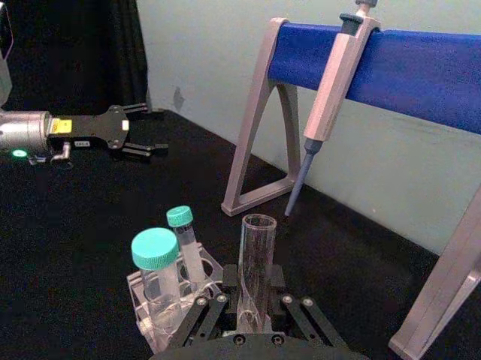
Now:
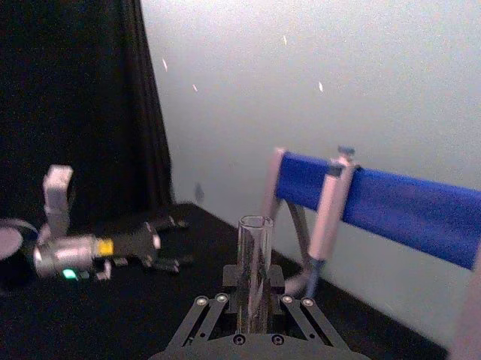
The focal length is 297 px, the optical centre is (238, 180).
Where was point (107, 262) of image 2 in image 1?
[66, 144]
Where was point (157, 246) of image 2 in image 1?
[125, 129]
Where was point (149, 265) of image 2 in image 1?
[115, 147]
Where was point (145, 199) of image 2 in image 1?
[118, 104]
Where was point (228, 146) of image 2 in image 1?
[212, 36]
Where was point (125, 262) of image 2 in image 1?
[88, 145]
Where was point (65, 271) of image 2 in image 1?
[14, 151]
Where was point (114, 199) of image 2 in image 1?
[82, 100]
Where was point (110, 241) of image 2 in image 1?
[68, 121]
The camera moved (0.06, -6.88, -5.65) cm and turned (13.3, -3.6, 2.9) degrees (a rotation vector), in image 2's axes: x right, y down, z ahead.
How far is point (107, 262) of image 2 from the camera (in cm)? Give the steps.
Match in image 1: (66, 144)
Lens distortion: small
Corrected for the turn = (66, 144) rotated by (-13.3, 3.6, -2.9) degrees = (90, 221)
Disparity in y = 221 − 262 = -41 px
Pixels from centre = 221 − 180 = 41 px
Depth = (focal length × move down − pixels from centre × move ahead) ÷ disparity = (297 × (-6.88) − 41 × (-5.65)) ÷ (-41) = (-2043.36 − (-231.65)) ÷ (-41) = -1811.71 ÷ (-41) = 44.2 cm
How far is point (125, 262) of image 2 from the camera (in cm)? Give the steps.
Match in image 1: (88, 145)
Lens distortion: small
Corrected for the turn = (88, 145) rotated by (-13.3, 3.6, -2.9) degrees = (111, 221)
Disparity in y = 221 − 262 = -41 px
Pixels from centre = 221 − 180 = 41 px
Depth = (focal length × move down − pixels from centre × move ahead) ÷ disparity = (297 × (-6.88) − 41 × (-5.65)) ÷ (-41) = (-2043.36 − (-231.65)) ÷ (-41) = -1811.71 ÷ (-41) = 44.2 cm
